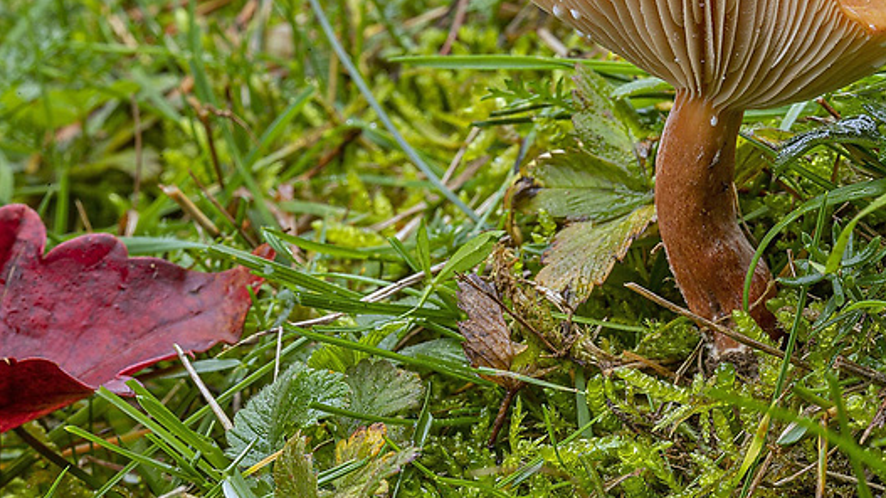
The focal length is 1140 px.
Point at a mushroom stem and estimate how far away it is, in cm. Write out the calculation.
Pixel: (705, 214)
Edges: (681, 93), (732, 345)
Apparent size = √((732 - 681)² + (345 - 93)²) = 257 px
Real size ≈ 3.5 cm
Depth = focal length × real size / apparent size = 1140 × 3.5 / 257 = 15.5 cm
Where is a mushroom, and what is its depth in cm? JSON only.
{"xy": [727, 31], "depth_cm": 14.4}
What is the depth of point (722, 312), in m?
0.155
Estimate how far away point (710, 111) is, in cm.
15.5
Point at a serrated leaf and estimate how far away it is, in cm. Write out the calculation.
Pixel: (579, 187)
Edges: (520, 184), (651, 194)
Apparent size = √((651 - 520)² + (194 - 184)²) = 131 px
Real size ≈ 2.0 cm
Depth = focal length × real size / apparent size = 1140 × 2.0 / 131 = 17.4 cm
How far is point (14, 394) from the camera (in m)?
0.152
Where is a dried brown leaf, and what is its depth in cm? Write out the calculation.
Pixel: (485, 327)
Edges: (469, 275), (503, 386)
Apparent size = √((503 - 469)² + (386 - 275)²) = 116 px
Real size ≈ 1.6 cm
Depth = focal length × real size / apparent size = 1140 × 1.6 / 116 = 15.7 cm
